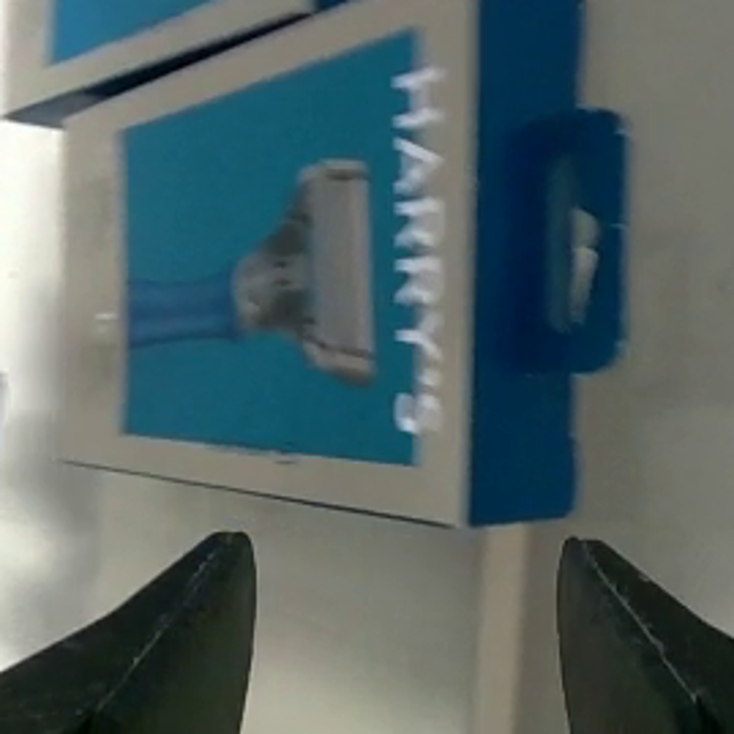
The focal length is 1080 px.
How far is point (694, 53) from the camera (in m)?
0.278
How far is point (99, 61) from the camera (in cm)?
32.0
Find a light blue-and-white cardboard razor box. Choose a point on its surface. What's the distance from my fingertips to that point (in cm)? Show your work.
Where the fingertips would meet: at (385, 541), depth ≈ 14.9 cm
Light blue-and-white cardboard razor box: at (342, 279), depth ≈ 23.3 cm
Forward = object depth − fingertip depth = 23.3 − 14.9 = 8.4 cm
Right of the fingertips ≈ -1.1 cm
Down from the fingertips ≈ -4.6 cm
Straight-line distance = √(forward² + right² + down²) = √(8.4² + (-1.1)² + (-4.6)²) = 9.6 cm
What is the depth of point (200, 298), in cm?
27.9
